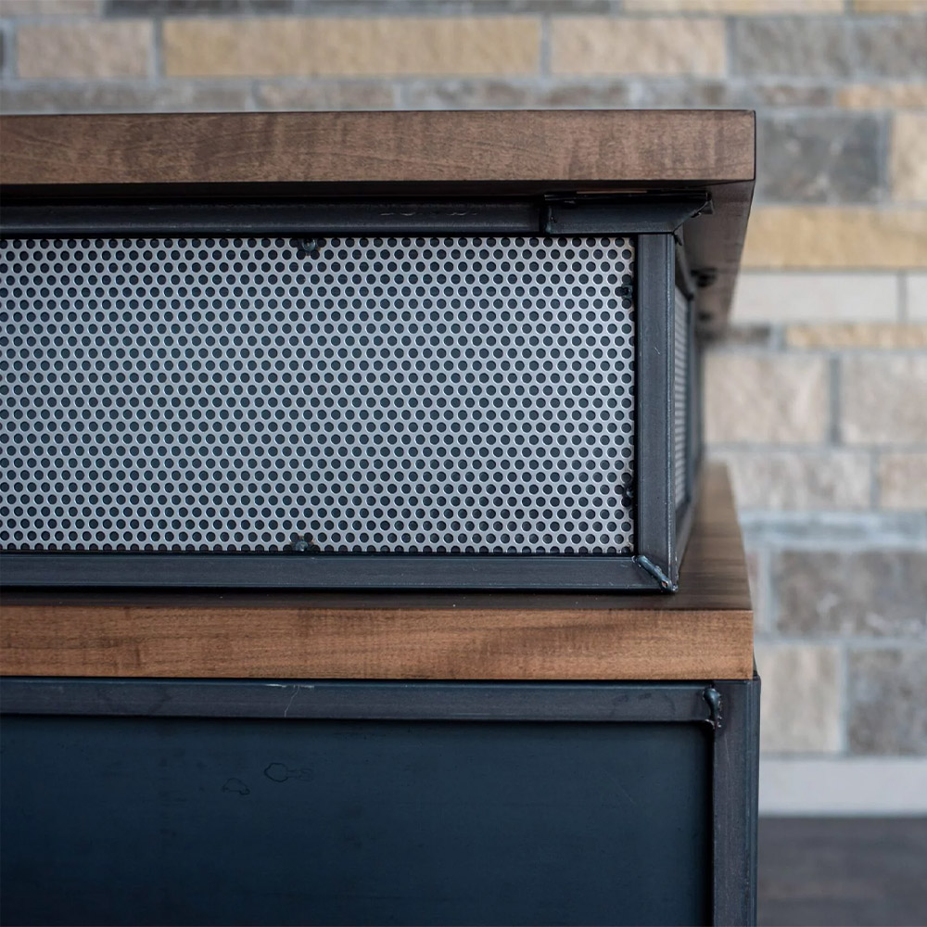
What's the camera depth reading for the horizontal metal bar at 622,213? 70 centimetres
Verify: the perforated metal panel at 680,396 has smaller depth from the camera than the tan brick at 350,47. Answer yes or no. yes
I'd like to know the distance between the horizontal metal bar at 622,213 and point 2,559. 36 centimetres
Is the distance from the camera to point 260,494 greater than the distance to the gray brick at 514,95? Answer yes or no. no
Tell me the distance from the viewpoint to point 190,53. 154 centimetres
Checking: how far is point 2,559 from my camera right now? 73 centimetres
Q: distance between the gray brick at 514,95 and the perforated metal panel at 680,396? 67 centimetres
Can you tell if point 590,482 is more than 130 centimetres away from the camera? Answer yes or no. no
